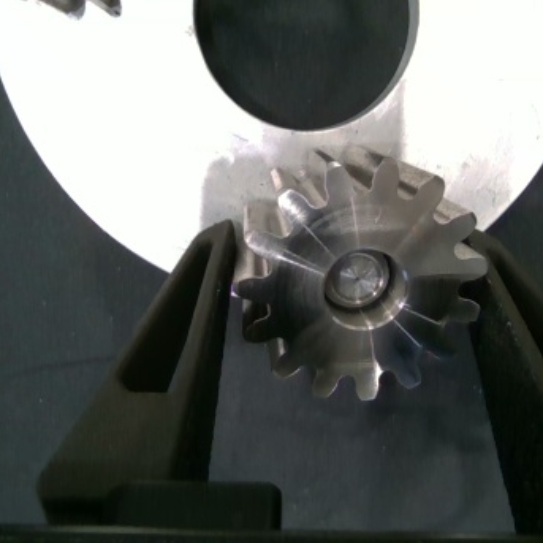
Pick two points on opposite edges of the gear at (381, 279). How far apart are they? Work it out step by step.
Real size: about 4.3 cm
Endpoints: (243, 263), (457, 289)
Apparent size = sqrt((457 - 243)^2 + (289 - 263)^2) = 216 px
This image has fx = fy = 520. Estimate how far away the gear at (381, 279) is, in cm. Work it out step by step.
Depth = focal length * real size / apparent size = 520 * 4.3 / 216 = 10.4 cm
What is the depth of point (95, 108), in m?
0.115
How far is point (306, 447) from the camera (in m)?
0.158
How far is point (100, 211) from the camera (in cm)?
12.3
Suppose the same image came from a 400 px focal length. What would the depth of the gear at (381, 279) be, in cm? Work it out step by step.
Depth = focal length * real size / apparent size = 400 * 4.3 / 216 = 8.0 cm
